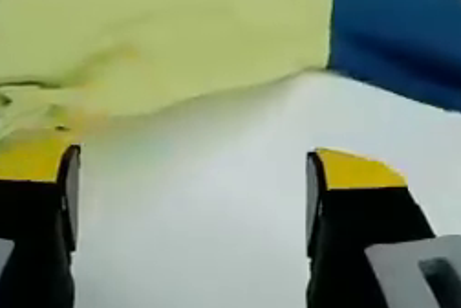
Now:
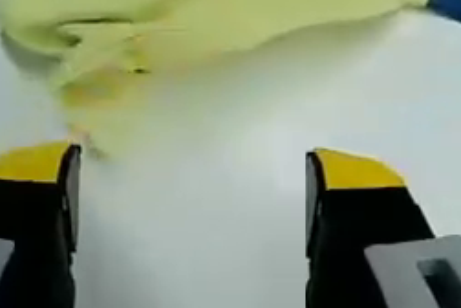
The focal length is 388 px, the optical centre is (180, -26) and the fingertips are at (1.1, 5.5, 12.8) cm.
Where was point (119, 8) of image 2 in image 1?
[48, 72]
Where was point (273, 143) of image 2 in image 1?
[196, 194]
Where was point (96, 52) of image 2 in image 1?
[24, 112]
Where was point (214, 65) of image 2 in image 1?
[130, 123]
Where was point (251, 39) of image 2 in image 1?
[159, 101]
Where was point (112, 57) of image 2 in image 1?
[38, 117]
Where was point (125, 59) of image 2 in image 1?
[48, 119]
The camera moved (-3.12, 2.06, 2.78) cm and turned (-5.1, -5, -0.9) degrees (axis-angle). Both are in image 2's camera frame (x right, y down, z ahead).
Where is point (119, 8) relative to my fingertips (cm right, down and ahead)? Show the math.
Match in image 1: (48, 72)
Lens distortion: too large to triangulate
Depth ≈ 22.8 cm
Right of the camera = (x - centre x) · depth / focal length = (119 - 180) · 22.8 / 388 = -3.6 cm
Down from the camera = (y - centre y) · depth / focal length = (8 - (-26)) · 22.8 / 388 = 2.0 cm
Offset = (right, down, depth) - fingertips = (-3.6, 2.0, 22.8) - (1.1, 5.5, 12.8) = (-4.7, -3.5, 10.0) cm
If I closed now, would that point be between the fingertips? no
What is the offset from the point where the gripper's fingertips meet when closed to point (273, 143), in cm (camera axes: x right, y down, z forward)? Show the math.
Match in image 1: (196, 194)
Lens distortion: too large to triangulate
Depth ≈ 15.8 cm
Right of the camera ≈ 4.1 cm
Down from the camera ≈ 7.5 cm
Offset = (right, down, depth) - fingertips = (4.1, 7.5, 15.8) - (1.1, 5.5, 12.8) = (3.0, 2.0, 3.0) cm
If I closed now, would that point be between the fingertips? no
